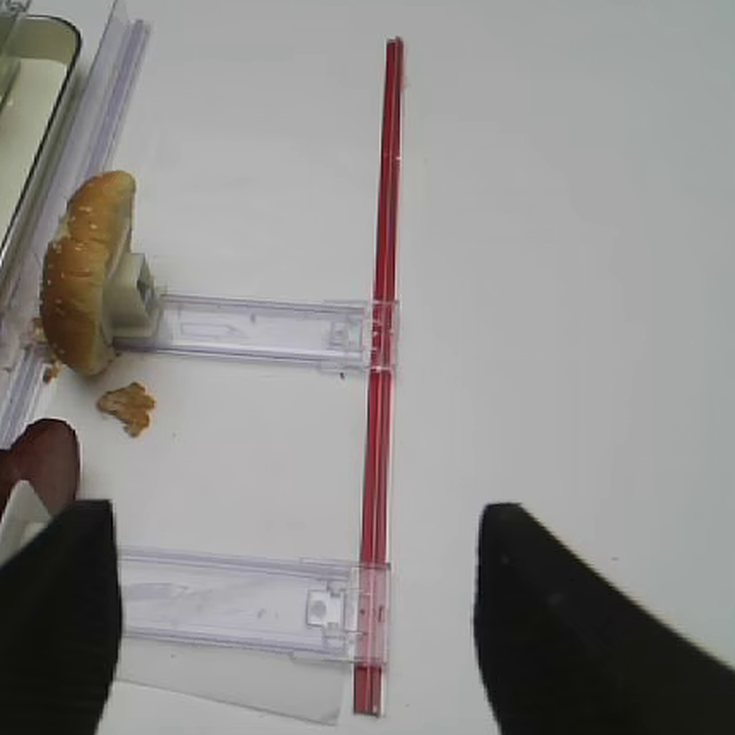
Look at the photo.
With respect to the fingers, the bun at (86, 250) is located on the left.
The axial distance from the jaws to the bun at (86, 250) is 9 in.
